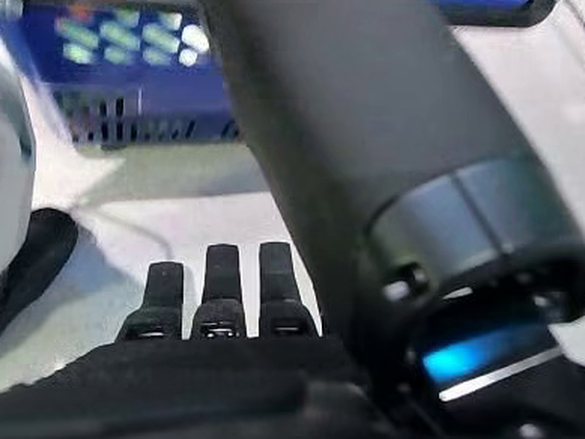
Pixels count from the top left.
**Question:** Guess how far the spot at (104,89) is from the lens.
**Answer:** Roughly 14.7 inches

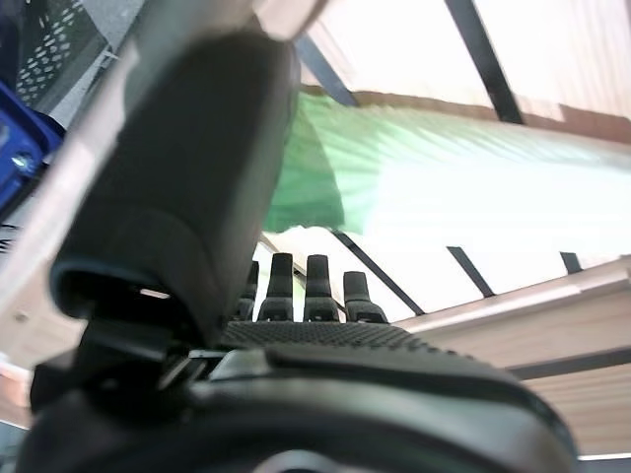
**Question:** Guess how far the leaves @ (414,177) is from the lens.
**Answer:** Roughly 7.7 inches

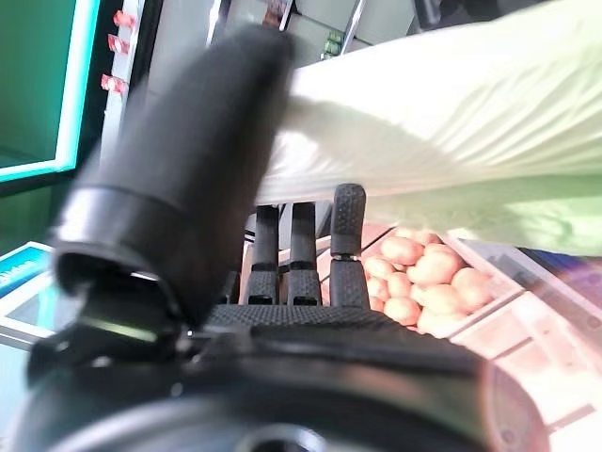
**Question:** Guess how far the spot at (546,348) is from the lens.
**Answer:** Roughly 15.9 inches

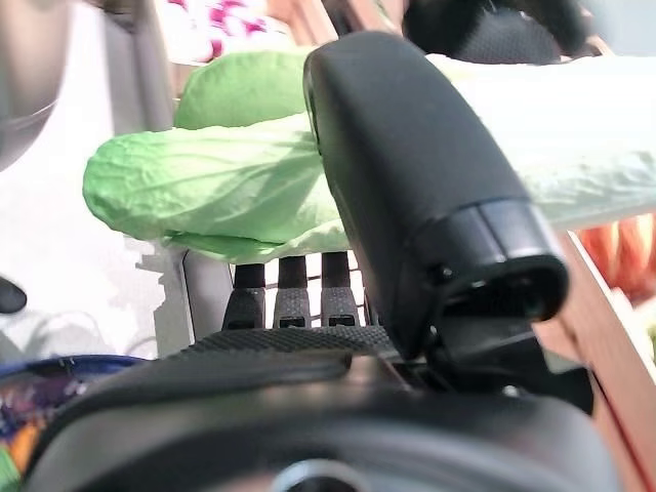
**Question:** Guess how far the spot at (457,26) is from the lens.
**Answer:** Roughly 8.6 inches

